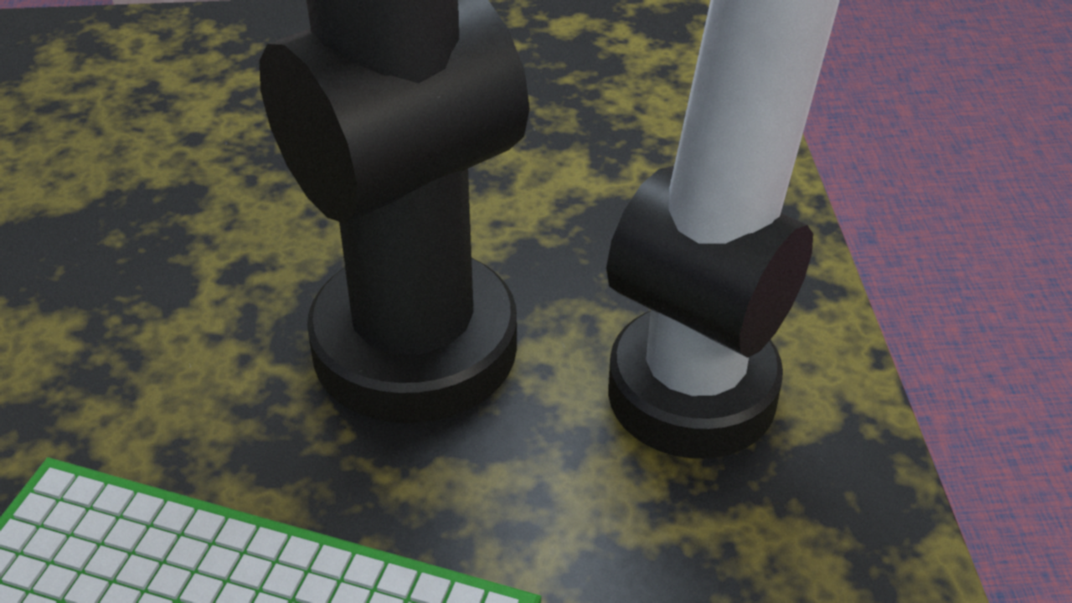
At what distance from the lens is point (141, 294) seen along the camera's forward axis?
857mm

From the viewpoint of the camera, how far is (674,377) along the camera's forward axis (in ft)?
2.432

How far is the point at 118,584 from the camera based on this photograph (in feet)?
2.208

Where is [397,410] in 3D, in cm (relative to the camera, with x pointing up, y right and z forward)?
(-6.5, -8.3, 76.2)

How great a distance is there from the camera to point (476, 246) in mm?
895

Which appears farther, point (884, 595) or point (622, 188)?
point (622, 188)

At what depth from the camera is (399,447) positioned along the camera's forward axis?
2.496 ft

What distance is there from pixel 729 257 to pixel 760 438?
15.0 cm

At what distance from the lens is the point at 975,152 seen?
2006mm

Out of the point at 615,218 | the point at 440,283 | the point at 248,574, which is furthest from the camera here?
the point at 615,218

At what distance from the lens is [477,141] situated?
67.5 centimetres

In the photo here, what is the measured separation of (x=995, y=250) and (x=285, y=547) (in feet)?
4.621

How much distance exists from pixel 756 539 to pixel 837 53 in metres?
1.651

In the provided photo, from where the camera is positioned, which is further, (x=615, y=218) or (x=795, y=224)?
(x=615, y=218)

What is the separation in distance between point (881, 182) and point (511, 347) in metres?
1.296

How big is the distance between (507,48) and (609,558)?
0.927 ft

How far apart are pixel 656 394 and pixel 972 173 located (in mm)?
1383

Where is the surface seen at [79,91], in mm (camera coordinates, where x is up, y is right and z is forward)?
(170, -369, 1031)

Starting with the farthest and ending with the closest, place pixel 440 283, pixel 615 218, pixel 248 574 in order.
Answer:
pixel 615 218, pixel 440 283, pixel 248 574

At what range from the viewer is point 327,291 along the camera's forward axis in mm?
808

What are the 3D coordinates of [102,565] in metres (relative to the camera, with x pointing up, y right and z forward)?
(-0.141, -0.231, 0.678)

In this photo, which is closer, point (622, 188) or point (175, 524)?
point (175, 524)

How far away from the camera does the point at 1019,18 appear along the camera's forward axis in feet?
7.542
